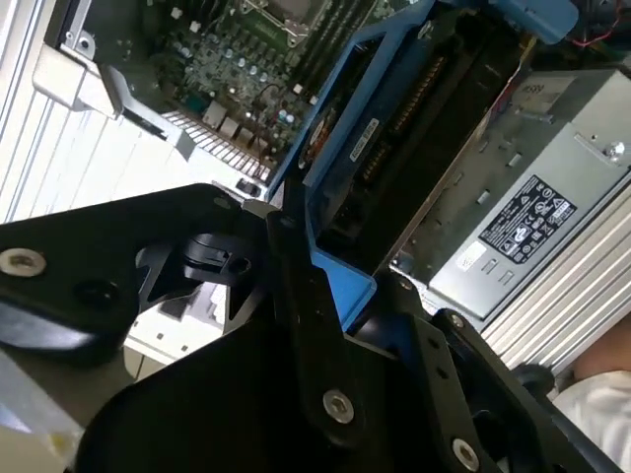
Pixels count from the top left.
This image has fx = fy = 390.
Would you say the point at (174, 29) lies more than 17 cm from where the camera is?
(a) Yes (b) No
a
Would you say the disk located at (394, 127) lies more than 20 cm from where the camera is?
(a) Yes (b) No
b
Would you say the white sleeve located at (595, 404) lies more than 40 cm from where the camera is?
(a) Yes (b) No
a
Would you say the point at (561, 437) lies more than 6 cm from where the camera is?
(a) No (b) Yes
b
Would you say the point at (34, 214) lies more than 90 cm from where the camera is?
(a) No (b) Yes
a
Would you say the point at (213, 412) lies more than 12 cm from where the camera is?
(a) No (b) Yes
a
